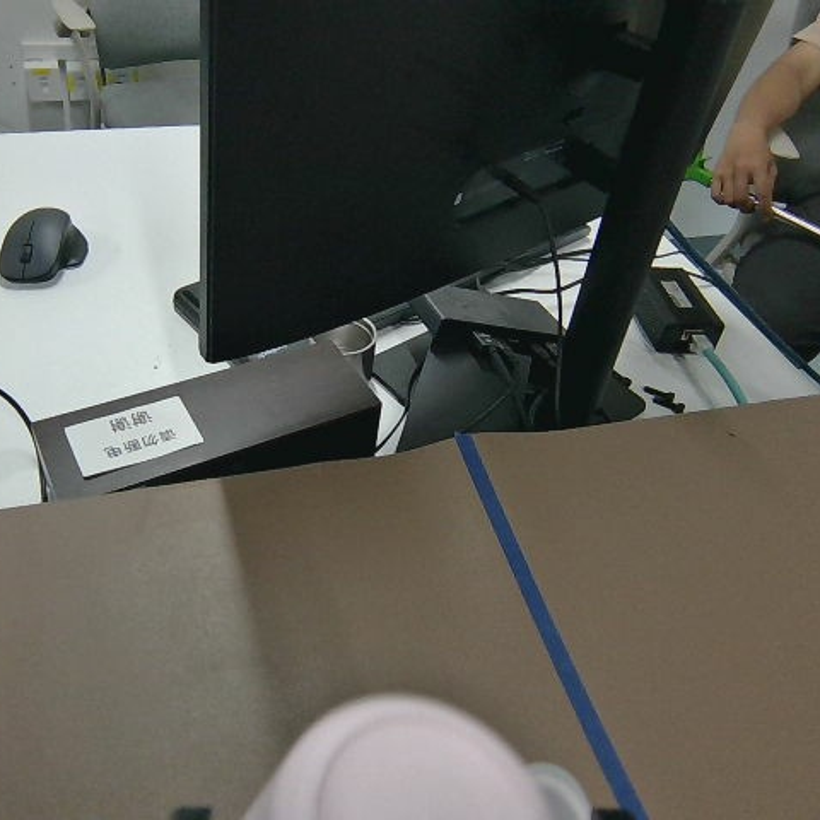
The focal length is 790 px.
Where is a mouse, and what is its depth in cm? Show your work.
Position in the image: (43, 243)
Edges: (2, 246), (87, 246)
Size in the image = 87 − 2 = 85 px
True size ≈ 7.8 cm
Distance = focal length × true size / size in the image = 790 × 7.8 / 85 = 72.5 cm
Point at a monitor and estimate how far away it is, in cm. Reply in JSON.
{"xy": [392, 140], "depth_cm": 43.0}
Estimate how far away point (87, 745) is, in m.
0.34
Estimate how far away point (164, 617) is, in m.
0.39
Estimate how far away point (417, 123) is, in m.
0.43
